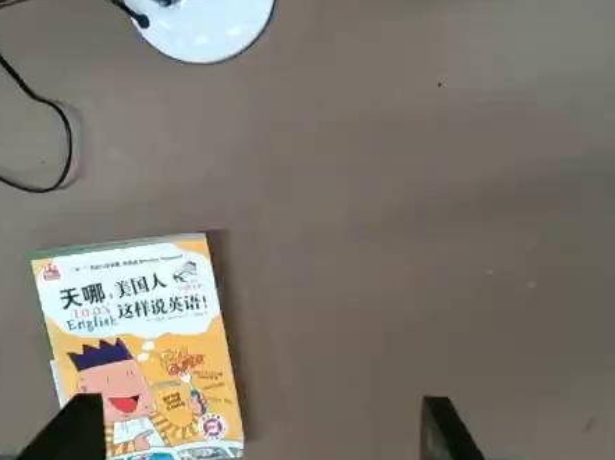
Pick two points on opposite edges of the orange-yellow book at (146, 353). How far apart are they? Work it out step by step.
Real span ≈ 18.3 cm
Endpoints: (52, 371), (227, 338)
Apparent span = sqrt((227 - 52)^2 + (371 - 338)^2) = 178 px
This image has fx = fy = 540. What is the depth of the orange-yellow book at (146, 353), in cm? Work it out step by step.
Depth = focal length * real span / apparent span = 540 * 18.3 / 178 = 55.5 cm
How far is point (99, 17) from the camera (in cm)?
51.2
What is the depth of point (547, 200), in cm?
53.6
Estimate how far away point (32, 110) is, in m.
0.529
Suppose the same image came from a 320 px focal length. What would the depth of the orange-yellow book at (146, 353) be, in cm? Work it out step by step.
Depth = focal length * real span / apparent span = 320 * 18.3 / 178 = 32.9 cm
